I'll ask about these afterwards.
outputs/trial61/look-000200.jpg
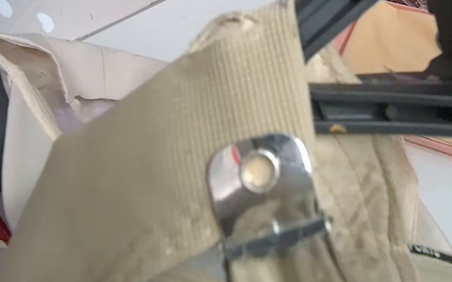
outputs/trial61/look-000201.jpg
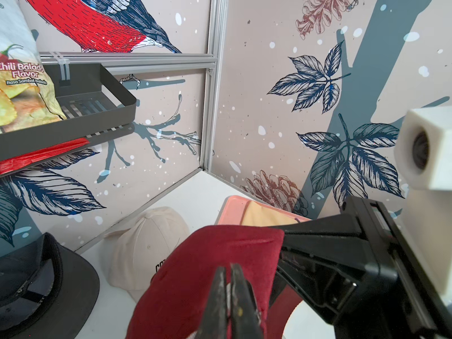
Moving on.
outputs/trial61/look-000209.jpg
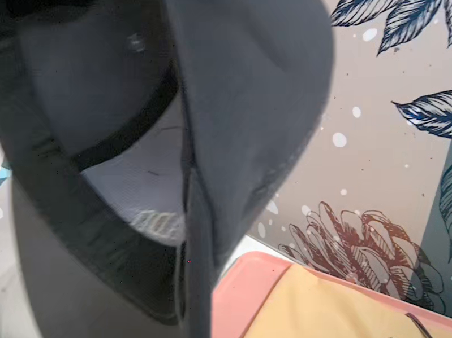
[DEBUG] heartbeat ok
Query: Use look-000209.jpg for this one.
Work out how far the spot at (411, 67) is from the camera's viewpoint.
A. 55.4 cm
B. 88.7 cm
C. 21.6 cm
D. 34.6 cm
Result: A.
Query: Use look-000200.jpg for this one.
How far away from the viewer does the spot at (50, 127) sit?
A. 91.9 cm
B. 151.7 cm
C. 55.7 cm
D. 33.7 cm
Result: D.
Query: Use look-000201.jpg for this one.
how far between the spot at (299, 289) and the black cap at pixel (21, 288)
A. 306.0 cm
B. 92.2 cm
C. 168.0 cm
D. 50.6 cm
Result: D.
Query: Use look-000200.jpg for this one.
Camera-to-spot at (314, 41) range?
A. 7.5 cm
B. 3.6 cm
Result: A.
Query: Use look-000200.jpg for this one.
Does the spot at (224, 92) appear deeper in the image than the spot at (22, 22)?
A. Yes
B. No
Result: B.
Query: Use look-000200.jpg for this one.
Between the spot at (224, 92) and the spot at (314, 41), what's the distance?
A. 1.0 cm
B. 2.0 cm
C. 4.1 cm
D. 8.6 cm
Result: B.
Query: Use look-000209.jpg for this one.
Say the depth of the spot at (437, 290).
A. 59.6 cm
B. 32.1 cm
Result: A.
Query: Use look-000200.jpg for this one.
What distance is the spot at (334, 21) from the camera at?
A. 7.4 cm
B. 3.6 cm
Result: A.
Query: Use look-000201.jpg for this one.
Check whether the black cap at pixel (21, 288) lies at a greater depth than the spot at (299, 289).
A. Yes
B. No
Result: A.
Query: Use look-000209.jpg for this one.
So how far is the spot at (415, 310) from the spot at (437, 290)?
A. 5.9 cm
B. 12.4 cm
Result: A.
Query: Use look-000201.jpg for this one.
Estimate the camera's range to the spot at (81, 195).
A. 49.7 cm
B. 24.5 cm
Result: A.
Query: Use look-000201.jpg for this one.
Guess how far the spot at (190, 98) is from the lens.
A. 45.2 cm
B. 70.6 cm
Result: B.
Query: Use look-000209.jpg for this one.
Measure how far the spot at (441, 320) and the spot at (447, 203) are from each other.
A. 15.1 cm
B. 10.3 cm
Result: A.
